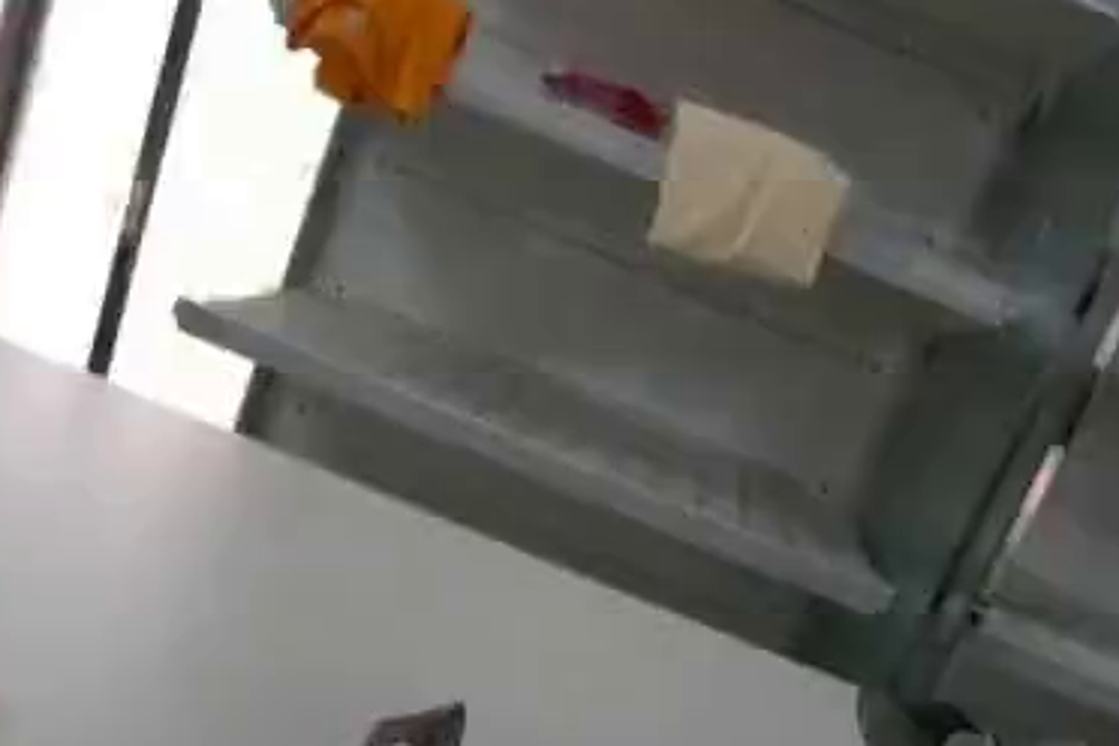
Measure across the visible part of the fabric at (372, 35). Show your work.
Physical span ≈ 18.7 cm
Edge pixels: (290, 12), (455, 59)
Span in the image = √((455 - 290)² + (59 - 12)²) = 172 px
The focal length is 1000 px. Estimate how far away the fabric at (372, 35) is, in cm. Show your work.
Distance from the camera = focal length × physical span / span in the image = 1000 × 18.7 / 172 = 108.7 cm
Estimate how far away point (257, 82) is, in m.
1.67
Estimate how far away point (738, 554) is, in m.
1.17
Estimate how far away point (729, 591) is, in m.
1.54
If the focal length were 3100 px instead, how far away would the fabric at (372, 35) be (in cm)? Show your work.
Distance from the camera = focal length × physical span / span in the image = 3100 × 18.7 / 172 = 337.0 cm
